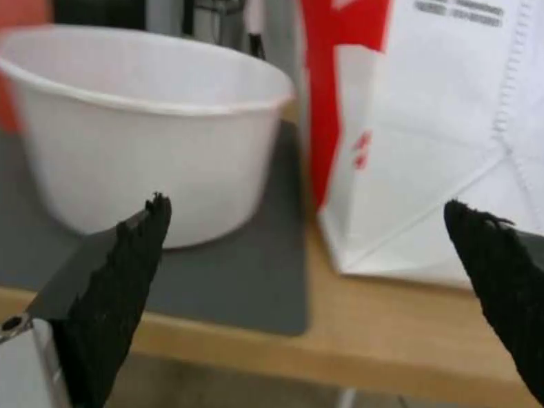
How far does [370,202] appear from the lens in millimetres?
255

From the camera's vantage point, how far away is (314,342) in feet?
0.728

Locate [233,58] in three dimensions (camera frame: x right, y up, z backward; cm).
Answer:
(-4.4, 12.4, -38.1)

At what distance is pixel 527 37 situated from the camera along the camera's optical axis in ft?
0.706

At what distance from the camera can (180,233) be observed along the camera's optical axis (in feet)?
0.828

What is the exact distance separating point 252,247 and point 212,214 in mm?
45

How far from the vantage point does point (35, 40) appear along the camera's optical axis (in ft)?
0.956

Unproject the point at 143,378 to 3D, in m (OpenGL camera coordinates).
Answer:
(-0.442, -0.450, -1.151)

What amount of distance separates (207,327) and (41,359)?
6.03 inches

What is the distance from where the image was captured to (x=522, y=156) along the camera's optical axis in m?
0.241

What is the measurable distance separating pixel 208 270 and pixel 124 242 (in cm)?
16.0

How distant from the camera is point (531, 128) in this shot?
0.234 meters

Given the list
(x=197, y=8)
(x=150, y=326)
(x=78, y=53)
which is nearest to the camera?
(x=150, y=326)

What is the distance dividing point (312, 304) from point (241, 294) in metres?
0.053

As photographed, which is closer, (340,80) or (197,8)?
(340,80)

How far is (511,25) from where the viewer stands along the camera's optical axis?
21.3cm

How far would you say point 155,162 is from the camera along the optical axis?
22.1cm

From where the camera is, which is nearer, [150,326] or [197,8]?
[150,326]

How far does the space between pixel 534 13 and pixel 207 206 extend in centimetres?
24.3

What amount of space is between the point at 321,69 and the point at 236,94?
13.1 cm

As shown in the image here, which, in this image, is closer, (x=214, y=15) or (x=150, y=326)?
(x=150, y=326)

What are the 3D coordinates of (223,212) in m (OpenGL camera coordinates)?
(-0.039, -0.005, -0.269)

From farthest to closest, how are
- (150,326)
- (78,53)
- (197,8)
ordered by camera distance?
(197,8), (78,53), (150,326)
